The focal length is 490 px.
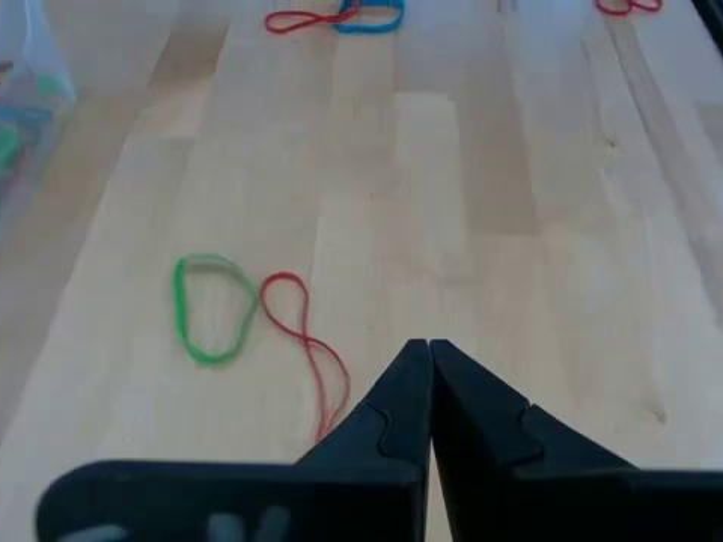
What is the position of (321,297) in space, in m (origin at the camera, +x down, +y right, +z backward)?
(0.015, -0.023, -0.279)

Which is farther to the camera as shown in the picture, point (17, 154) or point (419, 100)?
point (419, 100)

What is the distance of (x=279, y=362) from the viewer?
0.845ft

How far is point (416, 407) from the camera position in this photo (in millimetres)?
72

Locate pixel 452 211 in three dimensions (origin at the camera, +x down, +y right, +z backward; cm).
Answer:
(-3.8, 5.9, -31.5)

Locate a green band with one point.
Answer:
[214, 307]

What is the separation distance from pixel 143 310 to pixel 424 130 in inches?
8.78

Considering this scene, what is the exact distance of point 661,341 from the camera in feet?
0.882

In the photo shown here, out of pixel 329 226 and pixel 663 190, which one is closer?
pixel 329 226

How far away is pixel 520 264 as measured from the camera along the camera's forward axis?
0.294 meters

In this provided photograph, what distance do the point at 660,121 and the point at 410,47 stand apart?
0.204 meters

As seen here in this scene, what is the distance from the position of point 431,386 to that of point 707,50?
1.608 feet

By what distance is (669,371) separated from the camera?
0.850 ft

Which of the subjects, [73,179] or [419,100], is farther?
[419,100]

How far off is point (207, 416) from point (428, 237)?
0.163 meters

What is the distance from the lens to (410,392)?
7.7cm

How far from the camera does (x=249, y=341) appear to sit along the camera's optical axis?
0.264 metres

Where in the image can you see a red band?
[303,339]

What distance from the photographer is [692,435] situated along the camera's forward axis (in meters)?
0.241
